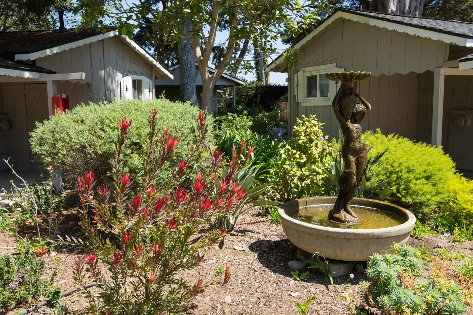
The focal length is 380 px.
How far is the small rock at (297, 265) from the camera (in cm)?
389.6
